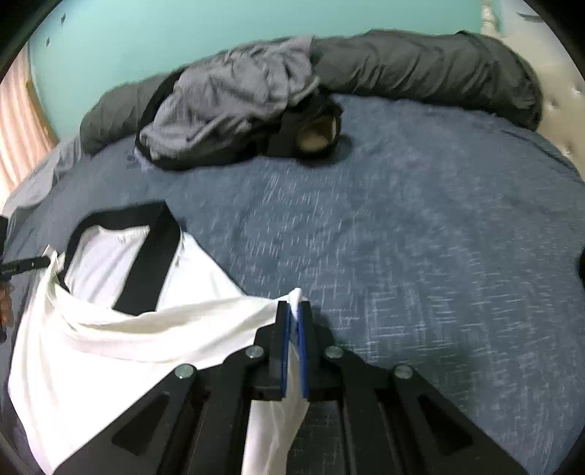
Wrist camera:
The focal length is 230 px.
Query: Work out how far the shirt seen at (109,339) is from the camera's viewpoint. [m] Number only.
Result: 0.127
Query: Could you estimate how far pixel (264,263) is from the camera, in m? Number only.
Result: 0.176
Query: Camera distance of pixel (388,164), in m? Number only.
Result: 0.246
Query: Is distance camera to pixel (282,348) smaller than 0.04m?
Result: No.
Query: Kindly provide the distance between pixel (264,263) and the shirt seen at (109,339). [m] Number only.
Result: 0.151
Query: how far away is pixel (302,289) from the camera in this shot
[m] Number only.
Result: 0.157
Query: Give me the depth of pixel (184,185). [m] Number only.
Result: 0.281
